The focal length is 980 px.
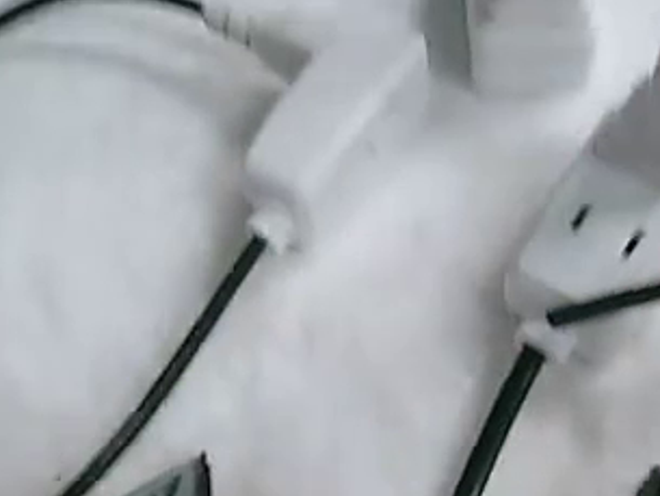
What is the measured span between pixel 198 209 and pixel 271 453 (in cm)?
5.9

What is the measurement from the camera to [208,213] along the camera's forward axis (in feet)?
0.717

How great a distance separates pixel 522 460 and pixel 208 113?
105mm

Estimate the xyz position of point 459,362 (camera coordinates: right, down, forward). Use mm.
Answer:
(26, 23, 200)

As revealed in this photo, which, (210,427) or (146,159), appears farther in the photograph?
(146,159)

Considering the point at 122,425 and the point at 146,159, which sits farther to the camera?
the point at 146,159

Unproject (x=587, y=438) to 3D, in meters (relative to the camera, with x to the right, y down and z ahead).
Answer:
(0.049, 0.036, 0.192)

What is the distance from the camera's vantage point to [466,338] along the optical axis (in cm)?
20.2

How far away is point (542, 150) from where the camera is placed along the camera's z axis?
0.719 feet

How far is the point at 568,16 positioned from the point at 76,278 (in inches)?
4.66

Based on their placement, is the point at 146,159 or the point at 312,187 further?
the point at 146,159

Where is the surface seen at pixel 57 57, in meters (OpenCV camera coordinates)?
(-0.067, -0.047, 0.240)

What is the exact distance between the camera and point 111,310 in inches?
8.24

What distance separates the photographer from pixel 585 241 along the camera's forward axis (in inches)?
7.60

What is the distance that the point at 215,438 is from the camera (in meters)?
0.195

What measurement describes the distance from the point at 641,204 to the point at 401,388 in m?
0.058

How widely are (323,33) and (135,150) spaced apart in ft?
0.171

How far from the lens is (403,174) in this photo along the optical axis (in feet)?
0.718

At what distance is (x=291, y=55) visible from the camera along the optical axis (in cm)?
21.3

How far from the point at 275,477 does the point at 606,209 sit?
0.272 ft

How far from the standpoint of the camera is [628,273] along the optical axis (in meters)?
0.189
